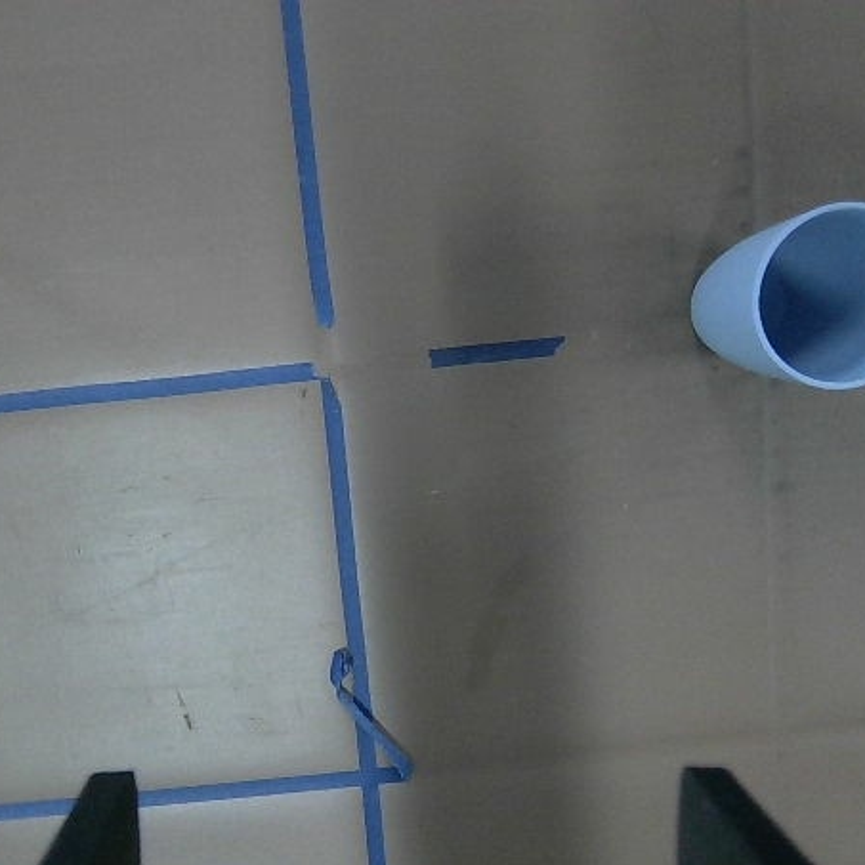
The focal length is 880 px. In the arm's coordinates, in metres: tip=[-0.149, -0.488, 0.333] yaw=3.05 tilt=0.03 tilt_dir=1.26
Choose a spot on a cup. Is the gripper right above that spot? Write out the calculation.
Cup: at (822, 295)
Going straight down, the gripper lands at: (371, 484)
Offset right in the picture: about 0.227 m
Offset up in the picture: about 0.101 m
Picture right, in the arm's axes = (cos(yaw), sin(yaw)) = (cos(3.05), sin(3.05)) = (-0.996, 0.091)
Picture up, in the arm's axes = (-sin(yaw), cos(yaw)) = (-0.091, -0.996)
Move = offset right * picture right + offset up * picture up = 0.227 * (-0.996, 0.091) + 0.101 * (-0.091, -0.996) = (-0.235, -0.080) m
New position = tip + move = (-0.149, -0.488) + (-0.235, -0.080) = (-0.384, -0.568) m
Length of the move = sqrt((-0.235)^2 + (-0.080)^2) = 0.248 m
Lined up (within 0.02 m)? 0.248 >= 0.02, so no
